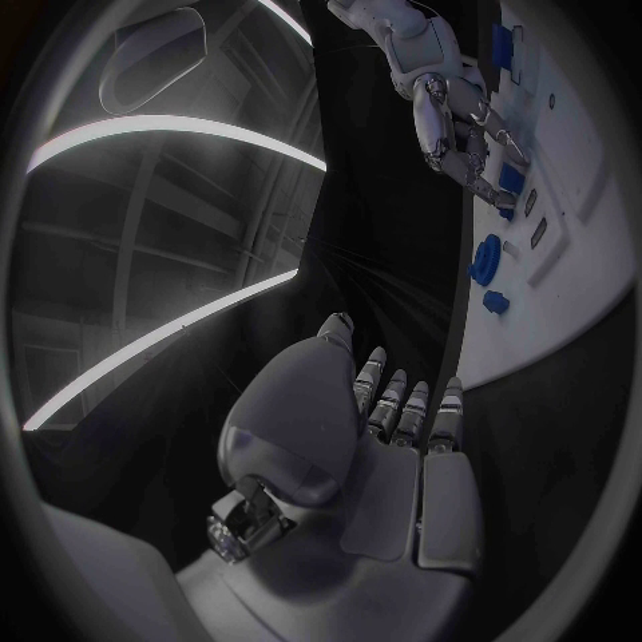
Query: How far from the camera would you say the surface at column 214, row 142 is? Give it in m.
Result: 1.52 m.
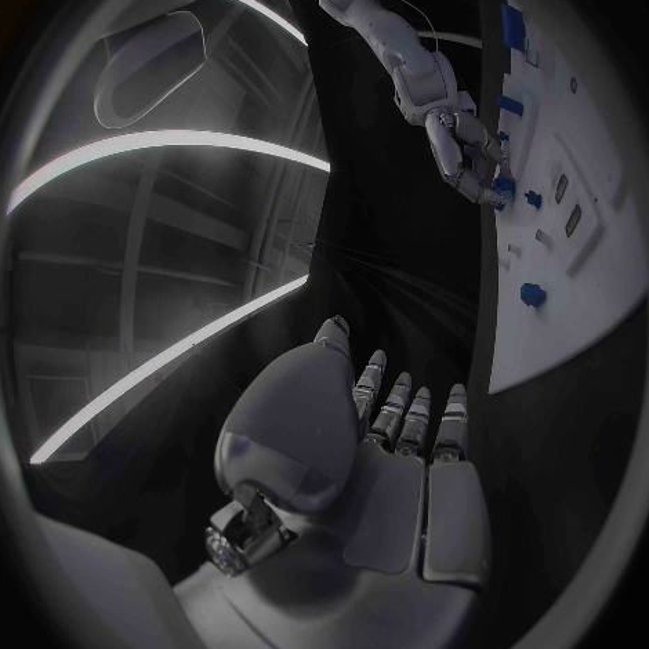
Query: How far from the camera would you say the surface at column 406, row 188 is? Give it in m.
Result: 1.05 m.
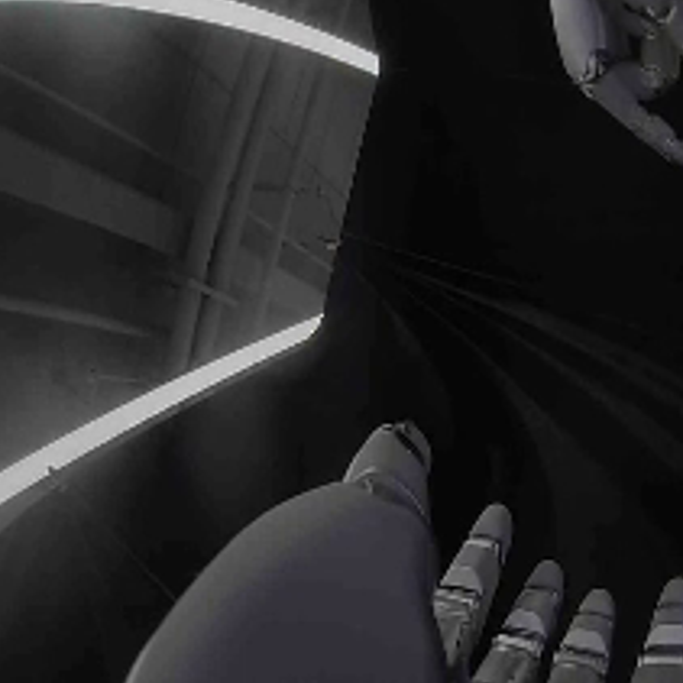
Query: How far from the camera would you say the surface at column 231, row 137 is? Give it in m.
Result: 2.32 m.
